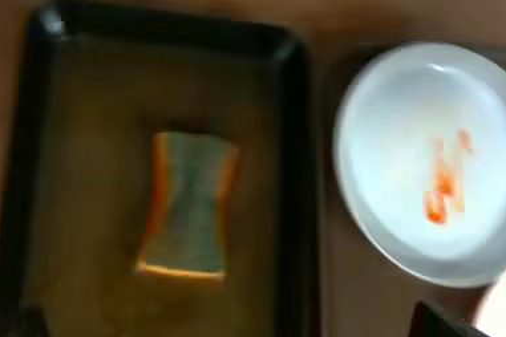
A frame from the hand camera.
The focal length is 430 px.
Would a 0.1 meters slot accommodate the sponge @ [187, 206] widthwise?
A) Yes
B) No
A
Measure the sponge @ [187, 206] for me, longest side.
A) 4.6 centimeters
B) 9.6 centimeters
B
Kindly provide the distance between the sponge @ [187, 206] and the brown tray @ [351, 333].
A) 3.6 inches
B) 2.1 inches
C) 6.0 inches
C
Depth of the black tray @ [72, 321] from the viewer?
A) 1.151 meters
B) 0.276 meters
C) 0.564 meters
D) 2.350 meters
B
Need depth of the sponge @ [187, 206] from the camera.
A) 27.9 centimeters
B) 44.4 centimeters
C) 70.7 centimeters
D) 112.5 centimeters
A
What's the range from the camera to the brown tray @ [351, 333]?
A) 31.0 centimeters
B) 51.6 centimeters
A
